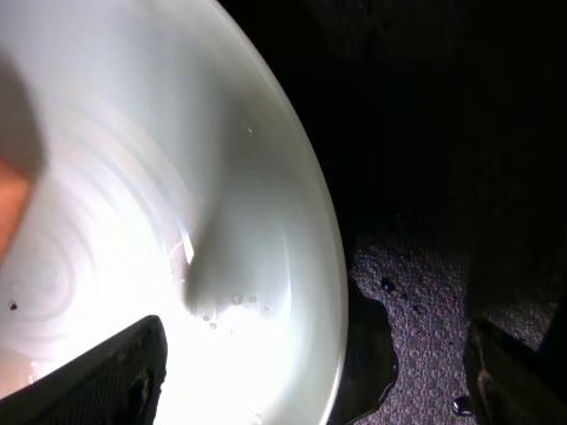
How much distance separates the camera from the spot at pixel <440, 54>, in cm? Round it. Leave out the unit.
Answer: 8
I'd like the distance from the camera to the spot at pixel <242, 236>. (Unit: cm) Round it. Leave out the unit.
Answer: 9
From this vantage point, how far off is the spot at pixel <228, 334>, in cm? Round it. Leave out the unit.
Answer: 11
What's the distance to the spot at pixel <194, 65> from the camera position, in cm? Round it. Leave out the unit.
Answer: 8
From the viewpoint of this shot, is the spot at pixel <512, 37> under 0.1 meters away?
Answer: yes
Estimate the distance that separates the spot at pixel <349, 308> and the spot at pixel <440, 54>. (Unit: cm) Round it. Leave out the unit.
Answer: 7
